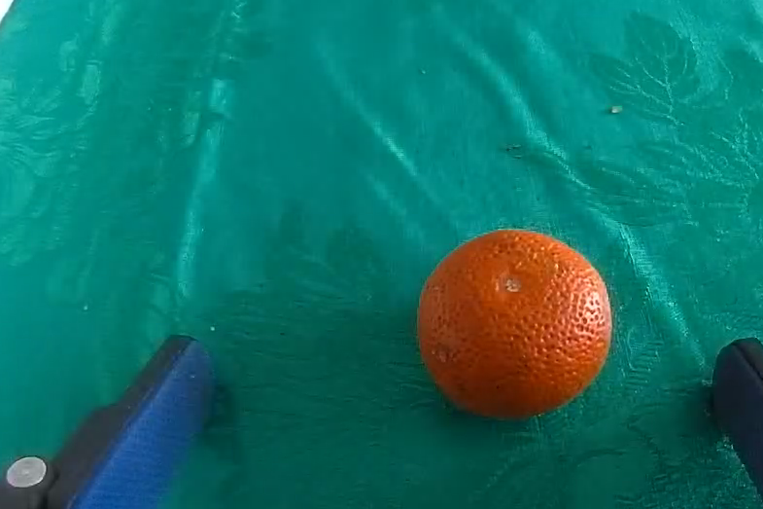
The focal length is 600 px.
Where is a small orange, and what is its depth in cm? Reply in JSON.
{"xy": [512, 309], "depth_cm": 9.4}
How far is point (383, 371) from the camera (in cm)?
11.2
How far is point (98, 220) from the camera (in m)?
0.132
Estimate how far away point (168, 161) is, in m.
0.143
